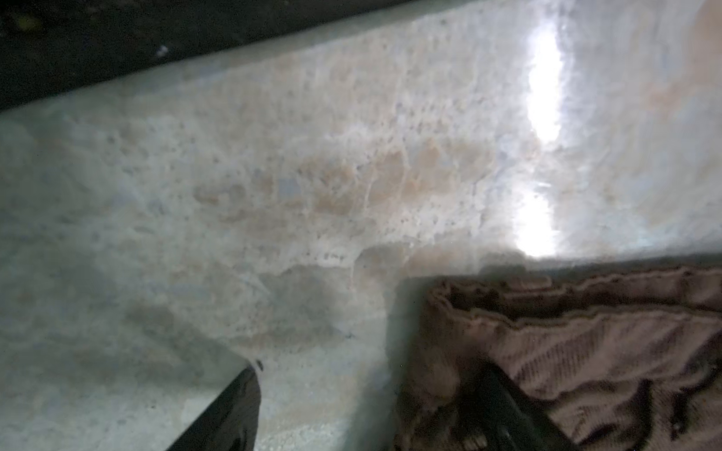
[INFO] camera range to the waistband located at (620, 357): 9.5 cm
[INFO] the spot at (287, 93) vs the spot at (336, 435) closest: the spot at (287, 93)
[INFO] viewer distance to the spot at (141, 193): 7.0 cm
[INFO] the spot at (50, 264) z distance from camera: 7.6 cm
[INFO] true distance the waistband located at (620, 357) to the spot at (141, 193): 14.6 cm
